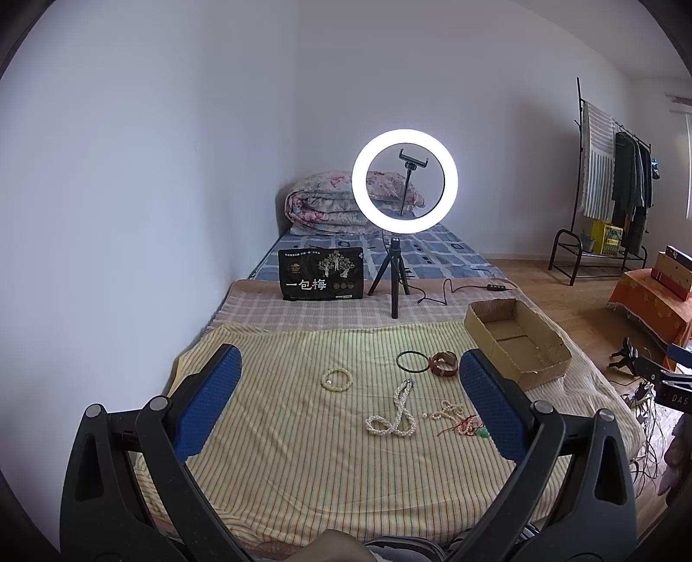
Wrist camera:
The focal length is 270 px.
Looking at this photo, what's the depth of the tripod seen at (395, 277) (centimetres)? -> 68.0 cm, roughly.
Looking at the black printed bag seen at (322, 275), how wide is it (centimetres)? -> My estimate is 14.6 cm.
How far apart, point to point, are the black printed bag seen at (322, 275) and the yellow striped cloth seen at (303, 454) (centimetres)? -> Estimated: 48.2 cm.
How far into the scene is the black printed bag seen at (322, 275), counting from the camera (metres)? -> I'd estimate 0.726 m.
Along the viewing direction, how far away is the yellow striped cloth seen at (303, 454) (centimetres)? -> Roughly 32.1 cm from the viewpoint.
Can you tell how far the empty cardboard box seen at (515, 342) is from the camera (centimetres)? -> It's roughly 52.7 cm from the lens.
